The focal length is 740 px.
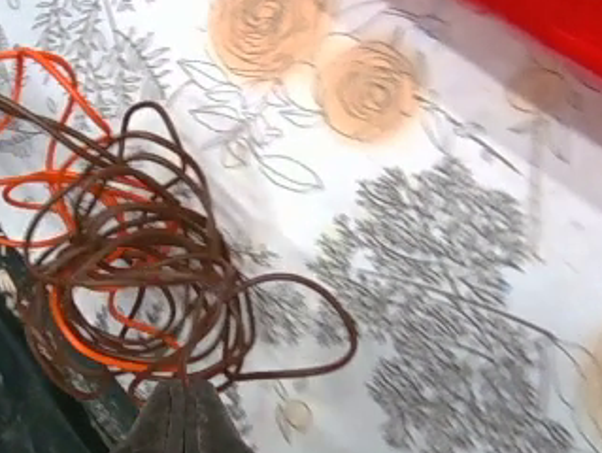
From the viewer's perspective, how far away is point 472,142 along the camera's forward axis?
0.20 metres

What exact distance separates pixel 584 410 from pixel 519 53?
0.09 m

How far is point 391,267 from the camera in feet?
0.65

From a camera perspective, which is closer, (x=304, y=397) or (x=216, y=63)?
(x=304, y=397)

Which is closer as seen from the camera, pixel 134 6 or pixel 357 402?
pixel 357 402

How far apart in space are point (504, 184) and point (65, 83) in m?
0.14

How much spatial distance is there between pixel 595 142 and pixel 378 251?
5.6cm

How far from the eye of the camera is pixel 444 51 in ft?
0.67

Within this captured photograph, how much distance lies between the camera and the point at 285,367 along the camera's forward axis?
0.21 meters

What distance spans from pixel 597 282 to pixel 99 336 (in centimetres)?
13.6

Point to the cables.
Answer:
(138, 268)

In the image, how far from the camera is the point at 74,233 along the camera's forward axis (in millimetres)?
205

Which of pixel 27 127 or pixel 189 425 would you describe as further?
pixel 27 127

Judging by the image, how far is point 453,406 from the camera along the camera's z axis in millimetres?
188

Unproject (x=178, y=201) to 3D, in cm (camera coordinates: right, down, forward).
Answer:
(-3.7, -0.8, 22.3)

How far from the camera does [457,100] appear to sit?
0.20m

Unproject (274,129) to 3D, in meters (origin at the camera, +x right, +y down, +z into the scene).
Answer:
(-0.008, -0.028, 0.219)

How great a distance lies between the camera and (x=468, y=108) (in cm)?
19.9
